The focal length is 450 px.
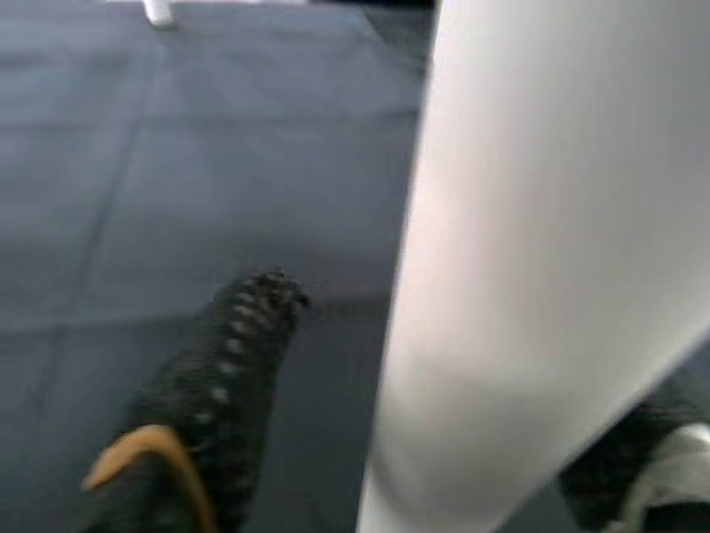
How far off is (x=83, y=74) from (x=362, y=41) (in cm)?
28.4

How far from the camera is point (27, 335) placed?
0.587 feet

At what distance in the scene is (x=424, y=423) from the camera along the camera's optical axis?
0.212 ft

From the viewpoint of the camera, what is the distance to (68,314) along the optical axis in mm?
188

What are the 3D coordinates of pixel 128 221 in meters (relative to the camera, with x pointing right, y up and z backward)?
(-0.120, 0.022, -0.237)

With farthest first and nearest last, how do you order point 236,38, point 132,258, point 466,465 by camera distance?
point 236,38 → point 132,258 → point 466,465

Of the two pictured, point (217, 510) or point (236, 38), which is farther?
point (236, 38)

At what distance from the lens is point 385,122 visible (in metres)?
0.35

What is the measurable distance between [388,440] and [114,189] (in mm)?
242

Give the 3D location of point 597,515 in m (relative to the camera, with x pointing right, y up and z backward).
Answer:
(0.036, -0.037, -0.065)

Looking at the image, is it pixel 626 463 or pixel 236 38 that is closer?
pixel 626 463

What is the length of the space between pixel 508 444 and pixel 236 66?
42.5 centimetres

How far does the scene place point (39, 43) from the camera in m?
0.40

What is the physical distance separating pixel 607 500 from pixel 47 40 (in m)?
0.53

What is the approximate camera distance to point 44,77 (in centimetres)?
35.3

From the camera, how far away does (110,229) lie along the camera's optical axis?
9.11 inches

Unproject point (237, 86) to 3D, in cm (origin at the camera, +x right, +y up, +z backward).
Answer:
(-9.8, 15.0, -37.9)

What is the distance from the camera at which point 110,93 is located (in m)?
0.34

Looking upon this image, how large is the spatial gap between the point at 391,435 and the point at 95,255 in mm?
196

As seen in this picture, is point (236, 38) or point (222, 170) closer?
point (222, 170)

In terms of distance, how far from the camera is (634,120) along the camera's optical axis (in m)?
0.04

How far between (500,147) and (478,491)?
0.06 metres

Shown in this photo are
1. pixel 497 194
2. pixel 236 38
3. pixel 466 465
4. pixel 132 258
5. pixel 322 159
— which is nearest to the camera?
pixel 497 194
